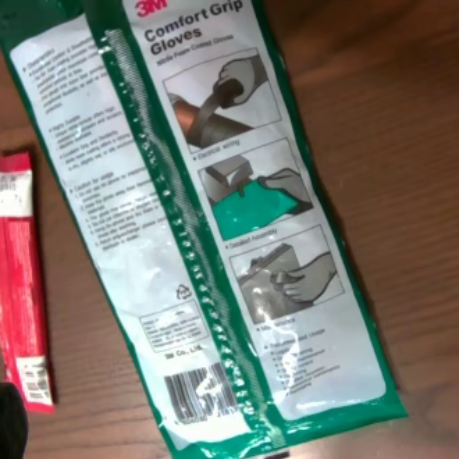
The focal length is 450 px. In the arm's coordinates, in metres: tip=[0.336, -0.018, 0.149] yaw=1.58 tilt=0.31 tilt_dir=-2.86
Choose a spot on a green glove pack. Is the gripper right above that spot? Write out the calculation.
Green glove pack: pixel (150, 78)
Where the gripper would land: (265, 280)
Offset right in the image ≈ -0.058 m
Offset up in the image ≈ 0.101 m
Image right, in the arm's axes = (cos(yaw), sin(yaw)) = (cos(1.58), sin(1.58)) = (-0.009, 1.000)
Image up, in the arm's axes = (-sin(yaw), cos(yaw)) = (-1.000, -0.009)
Move = offset right × image right + offset up × image up = -0.058 × (-0.009, 1.000) + 0.101 × (-1.000, -0.009) = (-0.100, -0.059) m
New position = tip + move = (0.336, -0.018) + (-0.100, -0.059) = (0.236, -0.077) m
Length of the move = √((-0.100)² + (-0.059)²) = 0.116 m
Lined up (within 0.02 m)? 0.116 ≥ 0.02, so no
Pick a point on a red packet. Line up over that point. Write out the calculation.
Red packet: pixel (4, 180)
Where the gripper would land: (265, 280)
Offset right in the image ≈ -0.144 m
Offset up in the image ≈ 0.050 m
Image right, in the arm's axes = (cos(yaw), sin(yaw)) = (cos(1.58), sin(1.58)) = (-0.009, 1.000)
Image up, in the arm's axes = (-sin(yaw), cos(yaw)) = (-1.000, -0.009)
Move = offset right × image right + offset up × image up = -0.144 × (-0.009, 1.000) + 0.050 × (-1.000, -0.009) = (-0.049, -0.144) m
New position = tip + move = (0.336, -0.018) + (-0.049, -0.144) = (0.287, -0.162) m
Length of the move = √((-0.049)² + (-0.144)²) = 0.152 m
Lined up to begin with (within 0.02 m)? 0.152 ≥ 0.02, so no
